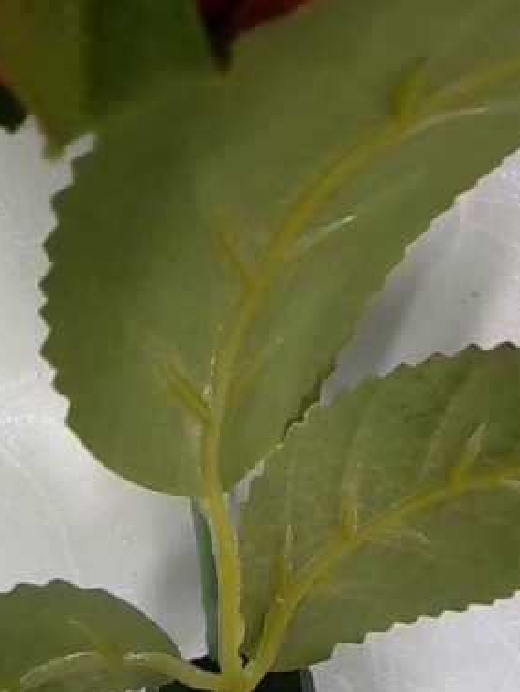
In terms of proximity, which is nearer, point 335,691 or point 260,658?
point 260,658

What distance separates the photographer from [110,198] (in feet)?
0.25

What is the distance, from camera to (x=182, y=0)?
0.07 metres

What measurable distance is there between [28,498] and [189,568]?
0.99 inches

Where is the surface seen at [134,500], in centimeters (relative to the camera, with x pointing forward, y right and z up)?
(10.0, -1.8, -2.2)

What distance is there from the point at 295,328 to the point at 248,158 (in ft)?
0.07

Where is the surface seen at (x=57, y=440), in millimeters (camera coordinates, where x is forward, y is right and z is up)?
(97, -28, -13)

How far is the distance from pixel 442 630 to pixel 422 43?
0.08 m

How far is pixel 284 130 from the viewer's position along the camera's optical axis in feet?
0.24

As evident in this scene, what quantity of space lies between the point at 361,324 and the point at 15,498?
2.15 inches

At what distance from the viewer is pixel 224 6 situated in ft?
0.24

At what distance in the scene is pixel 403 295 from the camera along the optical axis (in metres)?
0.09

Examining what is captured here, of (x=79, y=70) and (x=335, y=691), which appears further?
(x=335, y=691)

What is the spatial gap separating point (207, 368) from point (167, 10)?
38 mm

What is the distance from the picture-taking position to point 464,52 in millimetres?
71

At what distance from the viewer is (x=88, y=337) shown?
79 mm

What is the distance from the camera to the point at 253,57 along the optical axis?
71mm

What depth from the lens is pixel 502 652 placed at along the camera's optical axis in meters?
0.11

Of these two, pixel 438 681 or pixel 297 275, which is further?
pixel 438 681

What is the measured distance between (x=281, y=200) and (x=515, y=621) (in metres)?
0.07

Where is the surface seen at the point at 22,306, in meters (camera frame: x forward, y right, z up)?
(0.090, -0.030, 0.005)
